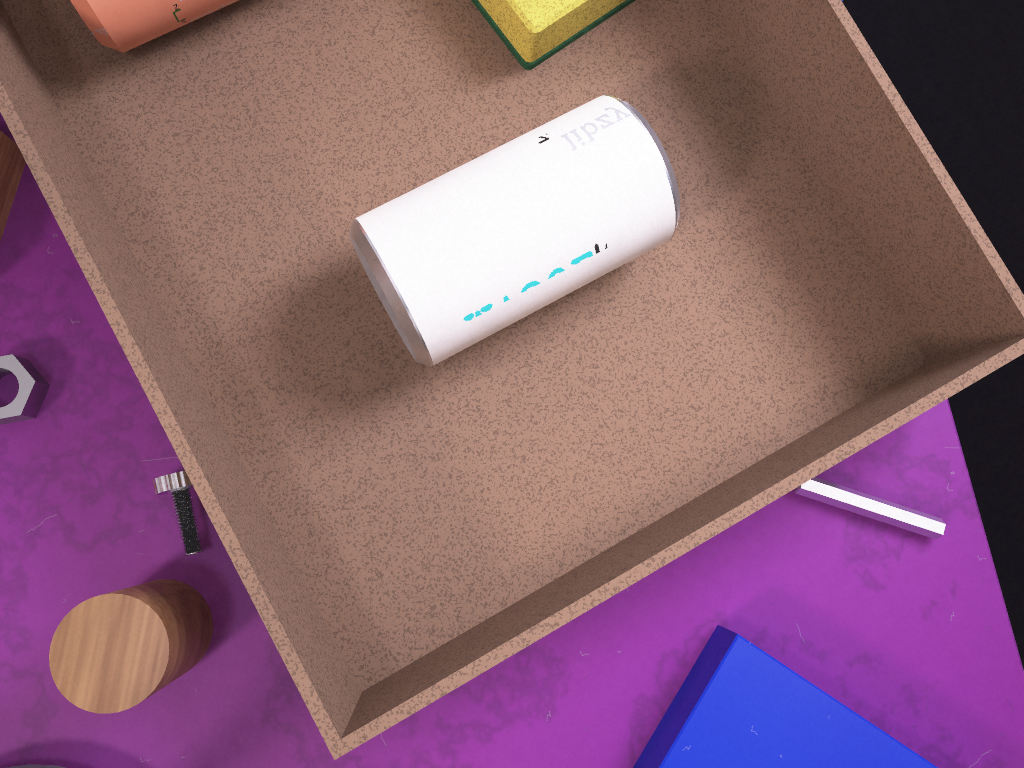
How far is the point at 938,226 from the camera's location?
34.1 cm

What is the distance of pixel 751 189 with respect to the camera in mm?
398

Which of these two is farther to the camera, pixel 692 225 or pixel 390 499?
pixel 692 225

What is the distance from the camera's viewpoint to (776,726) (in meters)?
0.342

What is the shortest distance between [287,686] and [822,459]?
0.764ft

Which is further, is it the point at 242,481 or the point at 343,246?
the point at 343,246

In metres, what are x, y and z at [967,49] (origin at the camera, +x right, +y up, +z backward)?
(0.383, 0.281, -0.720)

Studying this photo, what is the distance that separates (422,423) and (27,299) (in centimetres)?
17.9

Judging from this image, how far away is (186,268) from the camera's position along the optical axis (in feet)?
1.226

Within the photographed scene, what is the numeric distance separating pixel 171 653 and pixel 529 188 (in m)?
0.212

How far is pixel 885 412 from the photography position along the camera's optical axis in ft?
1.074

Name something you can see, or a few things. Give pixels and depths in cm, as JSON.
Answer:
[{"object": "cylinder", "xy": [129, 644], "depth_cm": 30.0}]

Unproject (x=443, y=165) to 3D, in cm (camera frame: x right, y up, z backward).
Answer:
(-3.1, 9.9, -38.9)

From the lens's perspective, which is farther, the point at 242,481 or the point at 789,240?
the point at 789,240

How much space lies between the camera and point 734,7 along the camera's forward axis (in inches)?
15.47

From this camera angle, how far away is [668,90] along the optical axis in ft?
1.319

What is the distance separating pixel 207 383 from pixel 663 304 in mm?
204

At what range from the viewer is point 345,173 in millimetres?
385
